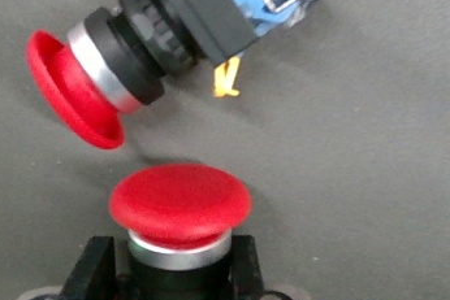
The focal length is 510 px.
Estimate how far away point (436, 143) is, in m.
0.157
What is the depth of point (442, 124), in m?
0.156
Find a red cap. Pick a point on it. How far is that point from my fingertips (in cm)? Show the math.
Where the fingertips would meet: at (172, 286), depth ≈ 16.4 cm
Red cap: at (68, 90), depth ≈ 12.7 cm
Ahead = object depth − fingertip depth = 12.7 − 16.4 = -3.7 cm
Right of the fingertips ≈ -2.4 cm
Down from the fingertips ≈ -6.4 cm
Distance = √(ahead² + right² + down²) = √((-3.7)² + (-2.4)² + (-6.4)²) = 7.8 cm
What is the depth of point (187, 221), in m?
0.127
